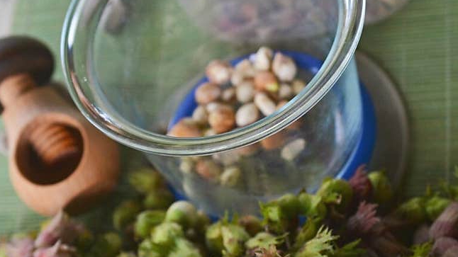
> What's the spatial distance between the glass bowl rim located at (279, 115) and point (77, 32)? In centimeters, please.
13 cm
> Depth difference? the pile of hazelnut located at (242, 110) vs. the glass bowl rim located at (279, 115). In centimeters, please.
9 cm
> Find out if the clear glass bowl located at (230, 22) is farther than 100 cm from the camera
no
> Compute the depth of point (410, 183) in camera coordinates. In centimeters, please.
61 cm
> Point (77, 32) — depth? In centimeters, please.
56 cm
